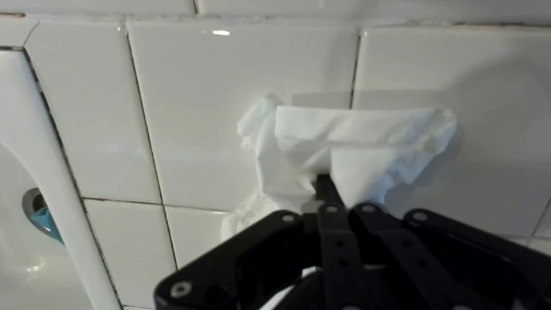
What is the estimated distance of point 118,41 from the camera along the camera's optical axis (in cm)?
15.6

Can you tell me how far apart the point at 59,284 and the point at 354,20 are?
678 mm

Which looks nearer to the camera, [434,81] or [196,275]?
[196,275]

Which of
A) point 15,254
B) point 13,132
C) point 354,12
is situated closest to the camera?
point 354,12

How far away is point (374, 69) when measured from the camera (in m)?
0.14

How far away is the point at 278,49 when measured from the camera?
0.483ft

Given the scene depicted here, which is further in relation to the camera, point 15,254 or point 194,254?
point 15,254

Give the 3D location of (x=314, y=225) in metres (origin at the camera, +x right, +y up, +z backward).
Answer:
(0.015, -0.027, -0.124)

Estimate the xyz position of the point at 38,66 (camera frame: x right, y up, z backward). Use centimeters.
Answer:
(-12.8, 4.8, -16.9)

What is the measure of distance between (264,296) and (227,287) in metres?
0.03

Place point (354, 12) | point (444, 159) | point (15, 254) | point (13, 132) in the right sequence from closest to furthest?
point (354, 12)
point (444, 159)
point (13, 132)
point (15, 254)

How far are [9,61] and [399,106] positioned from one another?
0.20 metres

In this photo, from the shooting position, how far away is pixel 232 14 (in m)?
0.14

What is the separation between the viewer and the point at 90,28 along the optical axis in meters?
0.15

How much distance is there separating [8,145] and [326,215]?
0.20 metres

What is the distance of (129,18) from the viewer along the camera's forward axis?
149 mm

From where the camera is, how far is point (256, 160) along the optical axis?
0.543 ft

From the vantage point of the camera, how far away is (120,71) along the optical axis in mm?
163

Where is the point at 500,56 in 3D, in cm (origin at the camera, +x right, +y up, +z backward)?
(9.6, 4.3, -13.6)

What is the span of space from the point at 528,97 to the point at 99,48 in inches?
8.05

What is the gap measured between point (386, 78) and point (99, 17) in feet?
0.46

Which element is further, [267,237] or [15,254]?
[15,254]

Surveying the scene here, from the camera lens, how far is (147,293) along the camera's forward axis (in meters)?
0.26
